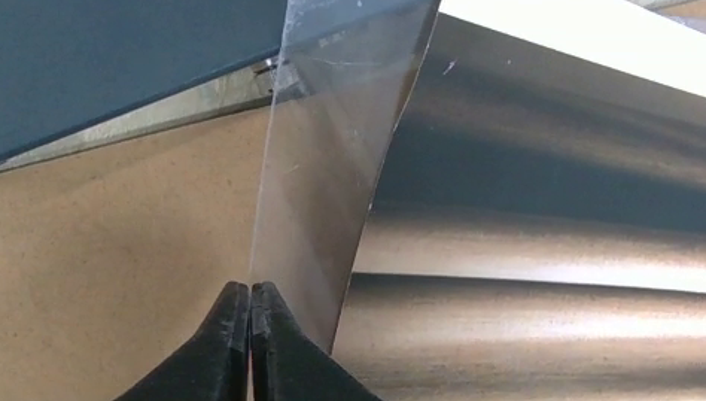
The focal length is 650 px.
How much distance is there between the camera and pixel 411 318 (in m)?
0.184

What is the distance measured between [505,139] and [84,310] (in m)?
0.121

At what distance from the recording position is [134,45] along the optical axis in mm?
116

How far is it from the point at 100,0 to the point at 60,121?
0.023 meters

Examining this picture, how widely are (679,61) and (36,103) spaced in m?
0.191

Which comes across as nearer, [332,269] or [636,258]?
[332,269]

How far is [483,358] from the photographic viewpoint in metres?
0.197

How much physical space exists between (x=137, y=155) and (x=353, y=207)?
5.8cm

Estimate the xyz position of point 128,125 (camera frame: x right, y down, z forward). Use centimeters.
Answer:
(-5.6, -1.9, 15.6)

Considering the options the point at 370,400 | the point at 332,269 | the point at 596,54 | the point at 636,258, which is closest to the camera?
the point at 370,400

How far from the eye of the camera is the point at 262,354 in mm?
98

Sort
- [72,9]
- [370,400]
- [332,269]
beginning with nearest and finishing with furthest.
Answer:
[370,400], [72,9], [332,269]

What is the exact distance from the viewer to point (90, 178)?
149 mm

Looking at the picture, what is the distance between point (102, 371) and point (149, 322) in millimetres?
17

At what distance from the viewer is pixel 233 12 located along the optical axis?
12.5 centimetres

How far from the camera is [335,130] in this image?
0.168 meters

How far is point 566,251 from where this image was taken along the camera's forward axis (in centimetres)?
20.8

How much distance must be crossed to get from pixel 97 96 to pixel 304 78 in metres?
0.055

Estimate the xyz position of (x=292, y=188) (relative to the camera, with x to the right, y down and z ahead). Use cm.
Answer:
(-1.6, -0.3, 17.0)

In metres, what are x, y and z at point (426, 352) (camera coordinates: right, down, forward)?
(0.020, 0.043, 0.188)

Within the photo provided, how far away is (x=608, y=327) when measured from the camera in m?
0.221

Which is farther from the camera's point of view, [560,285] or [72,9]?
[560,285]
